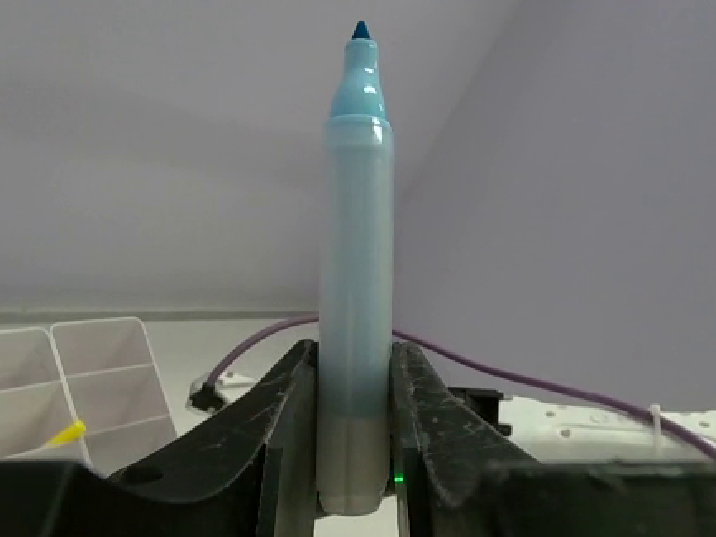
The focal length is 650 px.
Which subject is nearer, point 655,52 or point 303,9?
point 303,9

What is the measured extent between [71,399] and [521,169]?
0.683 meters

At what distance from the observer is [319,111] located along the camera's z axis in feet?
2.918

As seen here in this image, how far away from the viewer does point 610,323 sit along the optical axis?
2.839 ft

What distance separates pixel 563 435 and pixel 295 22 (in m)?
0.572

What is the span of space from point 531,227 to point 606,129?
17.1 centimetres

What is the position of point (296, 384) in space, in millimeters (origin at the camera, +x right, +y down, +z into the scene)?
(-11, 20, 113)

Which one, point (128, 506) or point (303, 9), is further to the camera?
point (303, 9)

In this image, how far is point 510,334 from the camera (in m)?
0.970

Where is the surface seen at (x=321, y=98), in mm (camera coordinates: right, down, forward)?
(-48, -228, 876)

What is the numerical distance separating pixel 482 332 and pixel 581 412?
0.551 metres

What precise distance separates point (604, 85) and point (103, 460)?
30.43 inches

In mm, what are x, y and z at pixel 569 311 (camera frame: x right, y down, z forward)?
(301, 61, 907)

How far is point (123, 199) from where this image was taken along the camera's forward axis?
79.5 cm

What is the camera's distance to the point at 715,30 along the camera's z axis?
2.591 feet

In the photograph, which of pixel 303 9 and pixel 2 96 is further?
pixel 303 9

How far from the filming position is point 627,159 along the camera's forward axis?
0.858 meters

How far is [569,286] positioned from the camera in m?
0.908

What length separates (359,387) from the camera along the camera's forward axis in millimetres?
126

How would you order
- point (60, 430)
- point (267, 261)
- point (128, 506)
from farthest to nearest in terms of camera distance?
point (267, 261) → point (60, 430) → point (128, 506)

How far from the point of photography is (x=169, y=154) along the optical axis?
793 mm

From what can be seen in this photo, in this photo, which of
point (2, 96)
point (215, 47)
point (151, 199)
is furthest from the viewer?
point (151, 199)

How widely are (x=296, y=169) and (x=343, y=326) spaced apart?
824 millimetres
